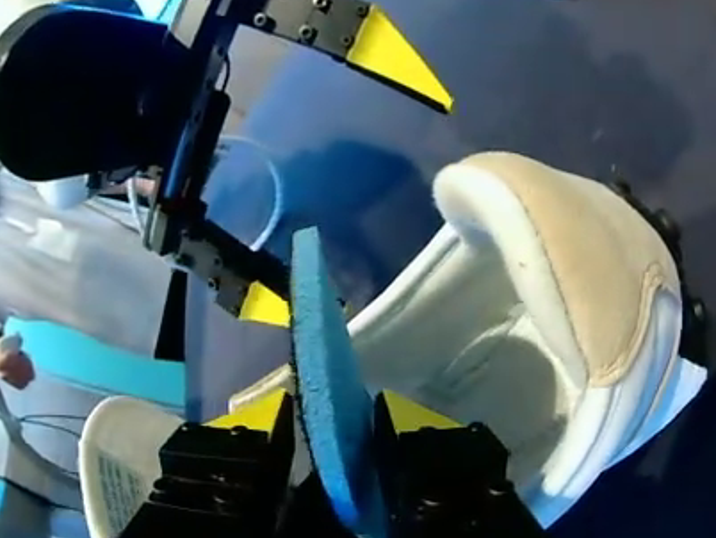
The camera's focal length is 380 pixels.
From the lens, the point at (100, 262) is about 746 mm away.
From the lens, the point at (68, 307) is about 700 mm away.
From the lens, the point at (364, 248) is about 283 mm away.
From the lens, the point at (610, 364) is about 52 mm away.
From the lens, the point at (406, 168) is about 272 mm away.
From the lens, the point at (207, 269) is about 151 mm away.
